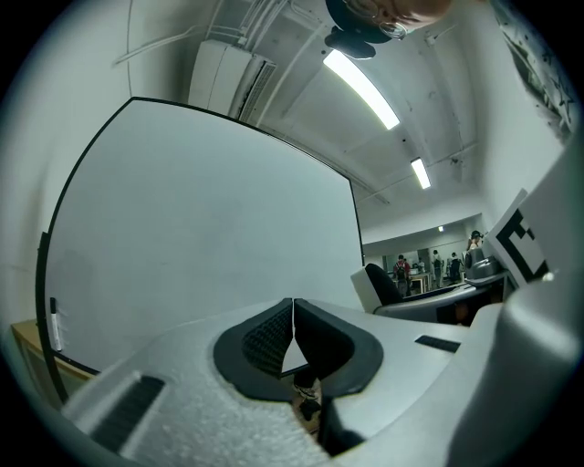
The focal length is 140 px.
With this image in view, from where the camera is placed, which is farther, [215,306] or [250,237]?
[250,237]

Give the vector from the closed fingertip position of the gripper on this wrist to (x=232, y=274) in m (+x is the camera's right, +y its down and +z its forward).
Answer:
(-0.164, 0.056, 0.221)

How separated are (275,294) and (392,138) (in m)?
3.317

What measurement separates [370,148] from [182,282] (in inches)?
133.82

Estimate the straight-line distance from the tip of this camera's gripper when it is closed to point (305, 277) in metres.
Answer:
0.357

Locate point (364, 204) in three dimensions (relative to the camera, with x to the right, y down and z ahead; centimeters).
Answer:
(263.9, -99.9, 466.9)

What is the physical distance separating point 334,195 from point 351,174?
122.11 inches

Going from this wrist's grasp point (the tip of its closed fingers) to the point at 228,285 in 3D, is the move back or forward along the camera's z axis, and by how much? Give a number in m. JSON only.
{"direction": "forward", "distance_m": 0.208}

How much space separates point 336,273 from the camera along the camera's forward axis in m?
0.539

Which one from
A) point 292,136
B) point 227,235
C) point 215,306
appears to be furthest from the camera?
point 292,136

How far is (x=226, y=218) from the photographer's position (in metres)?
0.360

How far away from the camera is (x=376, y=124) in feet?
6.074

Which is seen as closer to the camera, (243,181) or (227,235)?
(227,235)

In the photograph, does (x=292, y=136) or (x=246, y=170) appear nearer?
(x=246, y=170)

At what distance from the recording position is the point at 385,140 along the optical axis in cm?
214.8

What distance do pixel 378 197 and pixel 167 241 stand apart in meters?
5.040

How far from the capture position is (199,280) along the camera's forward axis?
0.283 meters

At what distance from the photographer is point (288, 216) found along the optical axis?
0.480 meters

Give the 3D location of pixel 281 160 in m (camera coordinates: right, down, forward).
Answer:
(-0.046, -0.302, 0.537)

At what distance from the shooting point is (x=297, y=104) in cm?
168.6

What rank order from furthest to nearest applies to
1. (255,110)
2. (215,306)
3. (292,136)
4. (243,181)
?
1. (292,136)
2. (255,110)
3. (243,181)
4. (215,306)

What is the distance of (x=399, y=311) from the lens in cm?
9.1

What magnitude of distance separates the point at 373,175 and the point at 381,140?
1.099 metres

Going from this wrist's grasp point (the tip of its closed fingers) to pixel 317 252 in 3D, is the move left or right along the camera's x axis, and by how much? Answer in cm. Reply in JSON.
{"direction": "right", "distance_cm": 8.4}

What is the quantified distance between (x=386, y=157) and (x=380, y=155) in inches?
6.43

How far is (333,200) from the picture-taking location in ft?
2.167

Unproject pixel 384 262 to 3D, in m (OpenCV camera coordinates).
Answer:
(3.395, 1.123, 4.473)
